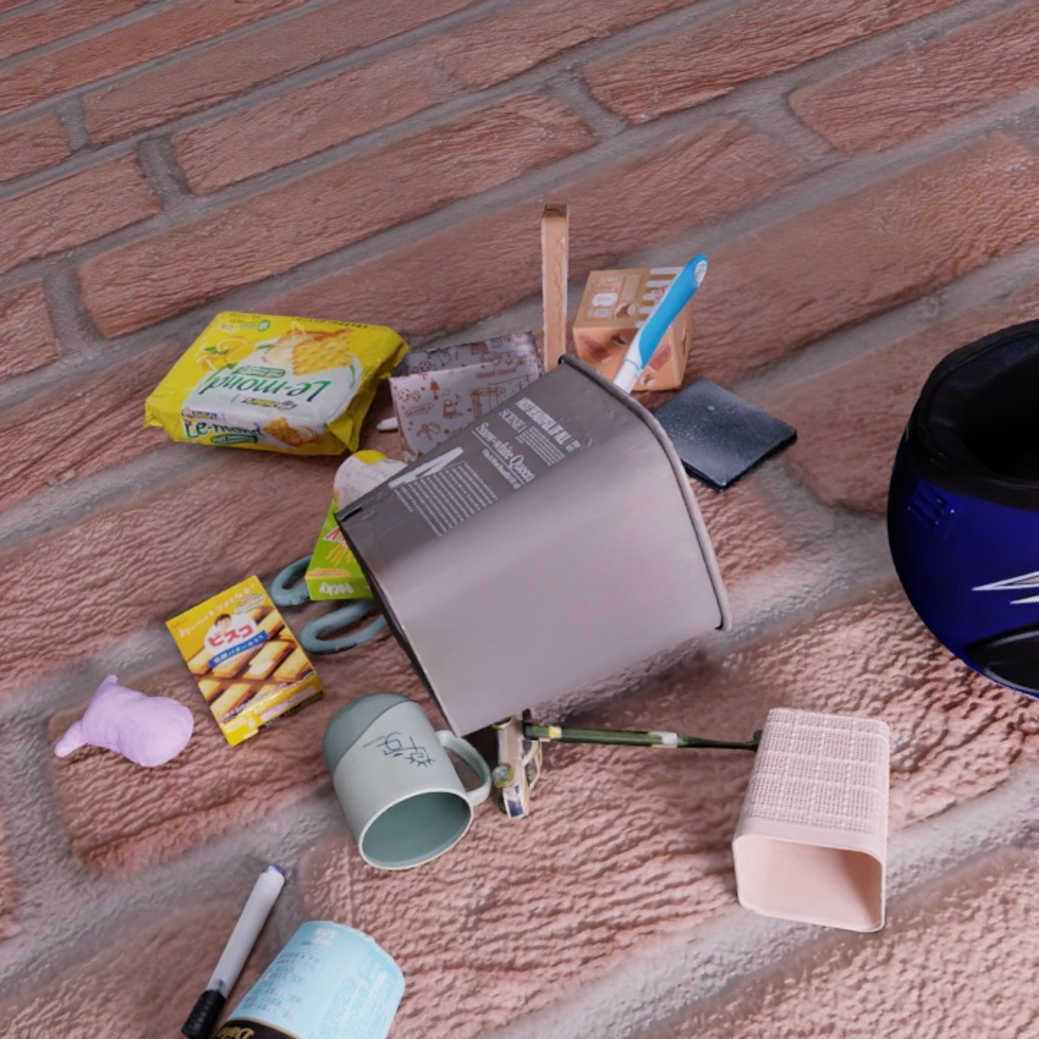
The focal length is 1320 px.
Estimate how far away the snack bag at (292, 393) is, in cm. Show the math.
Opposite edges: (145, 423), (406, 346)
Actual size across the line of sight ≈ 27.2 cm
Size in the image = √((406 - 145)² + (423 - 346)²) = 272 px
Distance = focal length · actual size / size in the image = 1320 · 27.2 / 272 = 132.0 cm
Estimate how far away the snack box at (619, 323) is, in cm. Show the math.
Opposite edges: (638, 268), (639, 391)
Actual size across the line of sight ≈ 11.6 cm
Size in the image = √((639 - 638)² + (391 - 268)²) = 123 px
Distance = focal length · actual size / size in the image = 1320 · 11.6 / 123 = 124.5 cm
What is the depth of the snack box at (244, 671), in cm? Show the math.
Opposite edges: (213, 596), (277, 718)
Actual size across the line of sight ≈ 11.4 cm
Size in the image = √((277 - 213)² + (718 - 596)²) = 138 px
Distance = focal length · actual size / size in the image = 1320 · 11.4 / 138 = 109.0 cm
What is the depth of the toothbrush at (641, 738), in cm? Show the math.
Opposite edges: (523, 733), (758, 742)
Actual size across the line of sight ≈ 16.7 cm
Size in the image = √((758 - 523)² + (742 - 733)²) = 235 px
Distance = focal length · actual size / size in the image = 1320 · 16.7 / 235 = 93.8 cm
